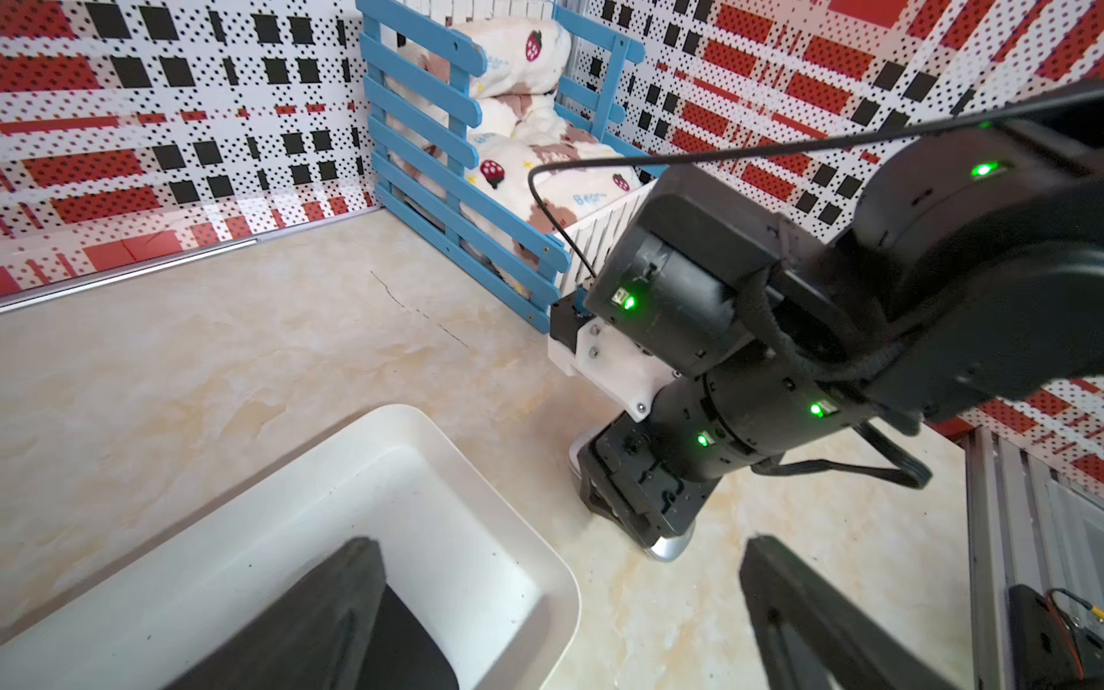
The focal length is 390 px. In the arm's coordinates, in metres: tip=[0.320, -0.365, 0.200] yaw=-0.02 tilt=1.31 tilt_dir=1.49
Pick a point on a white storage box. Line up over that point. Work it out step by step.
White storage box: pixel (418, 418)
Where the gripper would land: below the image
Offset right in the image ≈ -0.072 m
Offset up in the image ≈ 0.138 m
Image right, in the arm's axes = (cos(yaw), sin(yaw)) = (cos(-0.02), sin(-0.02)) = (1.000, -0.020)
Image up, in the arm's axes = (-sin(yaw), cos(yaw)) = (0.020, 1.000)
Move = offset right × image right + offset up × image up = -0.072 × (1.000, -0.020) + 0.138 × (0.020, 1.000) = (-0.069, 0.139) m
Target = tip + move = (0.320, -0.365) + (-0.069, 0.139) = (0.251, -0.226) m
Distance to move = √((-0.069)² + 0.139²) = 0.155 m
Lined up before the move (within 0.02 m)? 0.155 ≥ 0.02, so no
